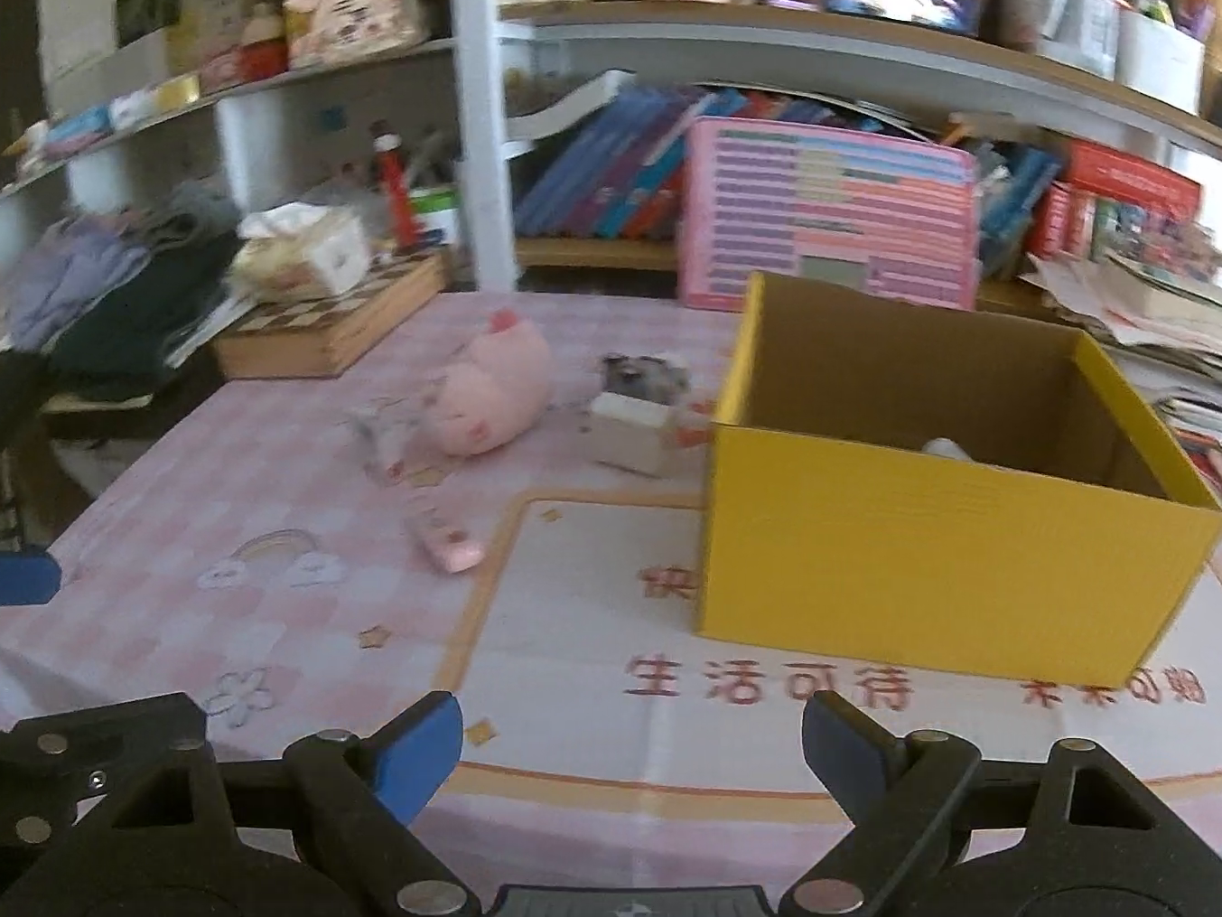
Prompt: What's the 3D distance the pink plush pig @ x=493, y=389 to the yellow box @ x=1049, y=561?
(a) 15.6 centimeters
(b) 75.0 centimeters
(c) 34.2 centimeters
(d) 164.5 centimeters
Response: c

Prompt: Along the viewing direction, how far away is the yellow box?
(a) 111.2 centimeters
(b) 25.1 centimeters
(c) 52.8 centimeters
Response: b

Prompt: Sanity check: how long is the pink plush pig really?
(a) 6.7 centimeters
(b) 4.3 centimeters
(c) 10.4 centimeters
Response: c

